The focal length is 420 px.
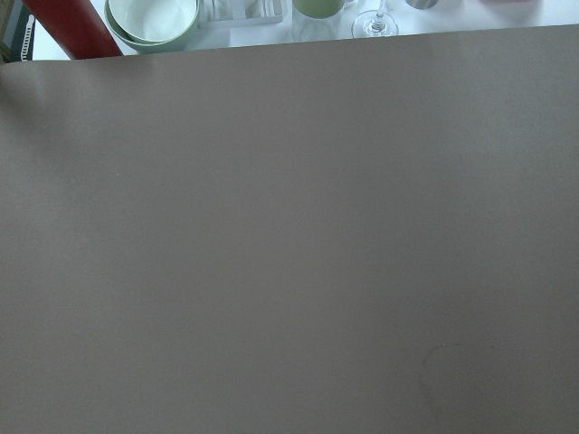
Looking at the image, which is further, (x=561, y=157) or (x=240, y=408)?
(x=561, y=157)

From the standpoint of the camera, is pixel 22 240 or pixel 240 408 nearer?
pixel 240 408

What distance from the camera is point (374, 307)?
43.7cm

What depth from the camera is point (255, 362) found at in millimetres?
423

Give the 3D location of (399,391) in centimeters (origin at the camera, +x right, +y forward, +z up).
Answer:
(10.8, 41.6, -17.0)

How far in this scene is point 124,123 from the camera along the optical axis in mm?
491

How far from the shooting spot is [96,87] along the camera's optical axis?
0.503m

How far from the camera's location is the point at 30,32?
588mm

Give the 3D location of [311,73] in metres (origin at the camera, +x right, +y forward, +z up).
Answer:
(0.026, 0.507, 0.176)

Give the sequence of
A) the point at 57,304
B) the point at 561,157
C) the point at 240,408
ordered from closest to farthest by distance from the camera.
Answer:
the point at 240,408 → the point at 57,304 → the point at 561,157

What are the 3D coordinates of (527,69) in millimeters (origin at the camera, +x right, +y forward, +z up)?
(289, 509, 183)

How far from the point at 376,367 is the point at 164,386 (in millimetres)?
212

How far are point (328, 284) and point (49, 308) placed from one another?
292 millimetres

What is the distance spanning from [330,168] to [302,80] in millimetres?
118

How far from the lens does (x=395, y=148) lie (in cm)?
48.3

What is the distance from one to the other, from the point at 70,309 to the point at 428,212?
39.5 cm

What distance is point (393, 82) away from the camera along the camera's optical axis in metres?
0.504

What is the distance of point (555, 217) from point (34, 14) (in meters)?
0.620

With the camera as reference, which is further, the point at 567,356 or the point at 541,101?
the point at 541,101

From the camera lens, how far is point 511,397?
41.5cm

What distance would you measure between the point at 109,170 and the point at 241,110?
0.538 feet

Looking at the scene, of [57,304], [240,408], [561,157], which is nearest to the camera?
[240,408]

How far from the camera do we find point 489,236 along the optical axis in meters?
0.456
